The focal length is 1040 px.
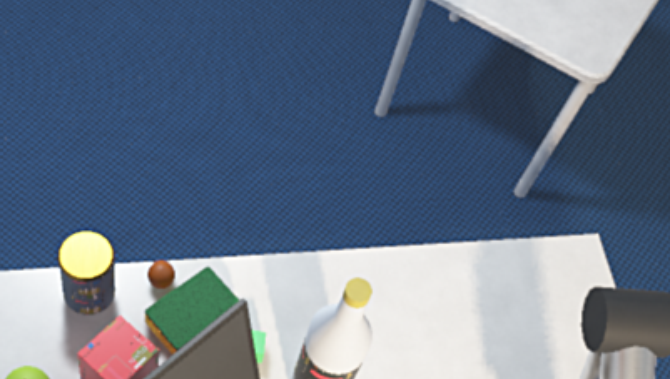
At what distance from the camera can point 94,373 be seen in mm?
1271

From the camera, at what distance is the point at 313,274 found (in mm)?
1494

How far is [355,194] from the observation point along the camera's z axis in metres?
2.442

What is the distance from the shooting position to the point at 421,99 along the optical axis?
262.2cm

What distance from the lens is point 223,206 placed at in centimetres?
236.7

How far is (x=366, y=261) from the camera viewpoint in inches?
59.83

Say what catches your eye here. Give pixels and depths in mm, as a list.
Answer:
- box [116,361]: 1272 mm
- sponge [189,309]: 1394 mm

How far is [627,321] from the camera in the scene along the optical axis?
1101mm

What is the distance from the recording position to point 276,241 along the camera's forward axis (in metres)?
2.342
